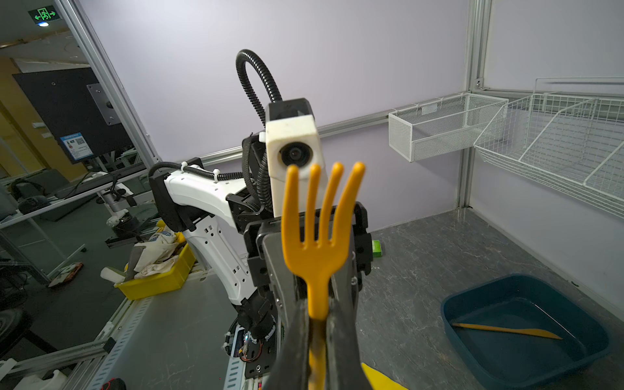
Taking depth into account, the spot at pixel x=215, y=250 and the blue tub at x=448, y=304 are 0.520 m apart.
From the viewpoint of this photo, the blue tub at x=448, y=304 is 0.487 m away.
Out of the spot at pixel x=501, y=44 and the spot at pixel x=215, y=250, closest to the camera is the spot at pixel x=215, y=250.
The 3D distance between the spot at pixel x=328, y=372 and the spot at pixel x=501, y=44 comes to 0.848 m.
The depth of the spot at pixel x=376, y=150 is 0.752 m.
